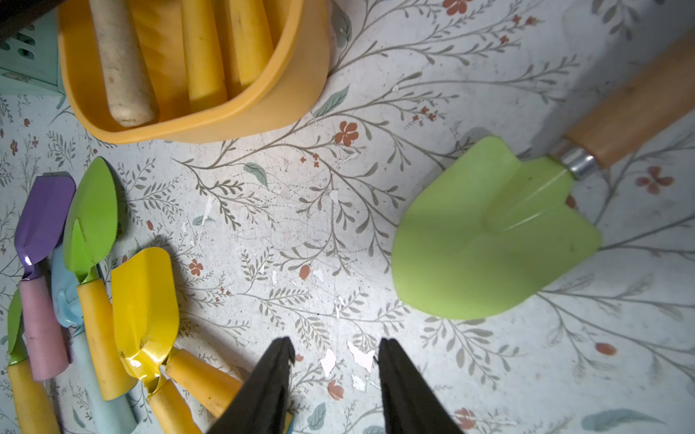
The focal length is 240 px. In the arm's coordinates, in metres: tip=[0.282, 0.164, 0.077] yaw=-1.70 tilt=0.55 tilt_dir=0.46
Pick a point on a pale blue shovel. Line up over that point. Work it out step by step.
Pale blue shovel: pixel (112, 413)
Where the gripper would land: (372, 293)
Gap right in the image ≈ -0.243 m
Gap up in the image ≈ -0.129 m
Image right, in the arm's axes = (cos(yaw), sin(yaw)) = (cos(-1.70), sin(-1.70)) = (-0.129, -0.992)
Image up, in the arm's axes = (-sin(yaw), cos(yaw)) = (0.992, -0.129)
Move = gap right · image right + gap up · image up = -0.243 · (-0.129, -0.992) + (-0.129) · (0.992, -0.129) = (-0.097, 0.258) m
Target = tip + move = (0.282, 0.164) + (-0.097, 0.258) = (0.185, 0.422) m
Distance to move = √((-0.097)² + 0.258²) = 0.276 m
Lined up to begin with (within 0.02 m)? 0.276 ≥ 0.02, so no
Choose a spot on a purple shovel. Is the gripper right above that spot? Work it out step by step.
Purple shovel: pixel (47, 351)
Where the gripper would land: (372, 293)
Gap right in the image ≈ -0.342 m
Gap up in the image ≈ -0.091 m
Image right, in the arm's axes = (cos(yaw), sin(yaw)) = (cos(-1.70), sin(-1.70)) = (-0.129, -0.992)
Image up, in the arm's axes = (-sin(yaw), cos(yaw)) = (0.992, -0.129)
Move = gap right · image right + gap up · image up = -0.342 · (-0.129, -0.992) + (-0.091) · (0.992, -0.129) = (-0.046, 0.351) m
Target = tip + move = (0.282, 0.164) + (-0.046, 0.351) = (0.236, 0.515) m
Distance to move = √((-0.046)² + 0.351²) = 0.354 m
Lined up (within 0.02 m)? 0.354 ≥ 0.02, so no
